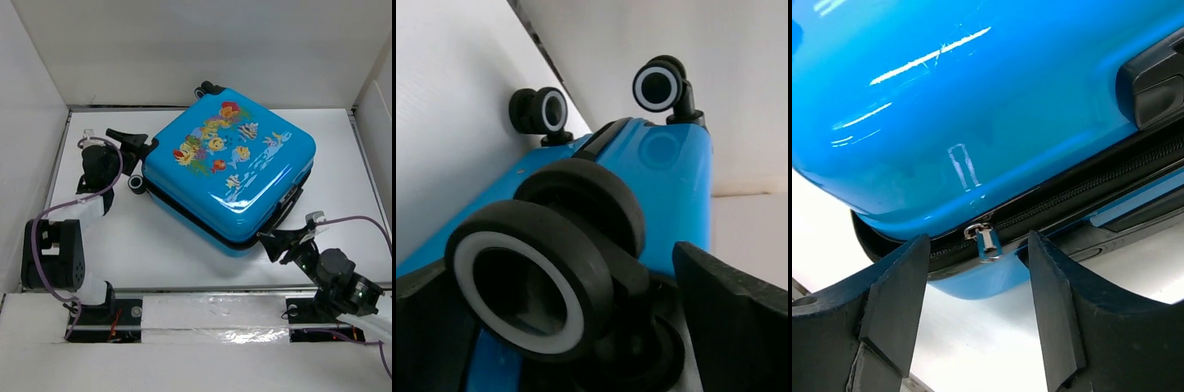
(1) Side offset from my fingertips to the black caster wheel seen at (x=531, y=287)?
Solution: Left 1.2 cm
